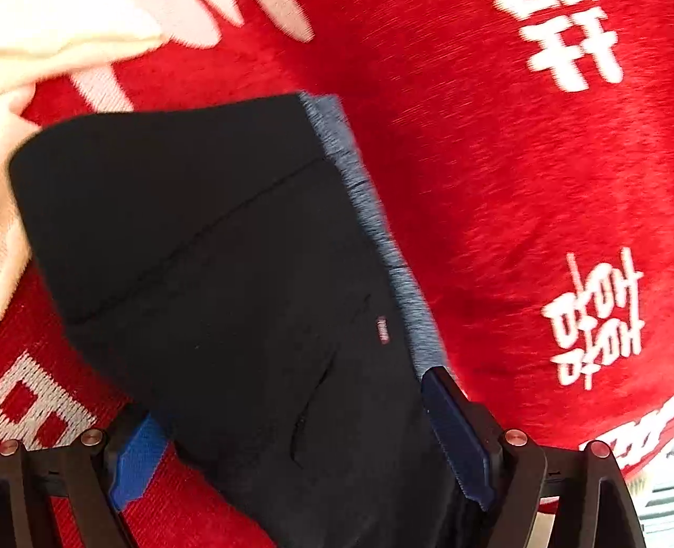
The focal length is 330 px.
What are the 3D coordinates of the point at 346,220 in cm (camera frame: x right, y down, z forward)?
(0.6, -3.0, 18.4)

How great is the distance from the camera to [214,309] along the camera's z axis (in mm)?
112

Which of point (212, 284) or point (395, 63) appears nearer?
point (212, 284)

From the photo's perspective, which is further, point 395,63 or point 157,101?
point 395,63

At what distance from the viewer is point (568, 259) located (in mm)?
240

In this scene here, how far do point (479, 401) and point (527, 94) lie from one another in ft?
1.166

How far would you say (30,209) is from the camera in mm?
64

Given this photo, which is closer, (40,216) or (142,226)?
(40,216)

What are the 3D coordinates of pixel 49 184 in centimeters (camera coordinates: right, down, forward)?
(-8.8, -2.9, 6.9)

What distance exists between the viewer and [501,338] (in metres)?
0.306

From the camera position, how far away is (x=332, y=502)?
145 millimetres

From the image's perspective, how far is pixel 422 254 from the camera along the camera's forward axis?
0.932 feet

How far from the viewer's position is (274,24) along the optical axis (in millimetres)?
201

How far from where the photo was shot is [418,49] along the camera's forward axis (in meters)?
0.184

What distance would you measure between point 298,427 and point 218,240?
89mm

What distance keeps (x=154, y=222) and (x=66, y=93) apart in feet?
0.243

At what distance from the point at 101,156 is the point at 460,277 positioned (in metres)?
0.279

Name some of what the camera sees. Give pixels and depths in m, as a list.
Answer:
- red blanket (488, 142): 0.208 m
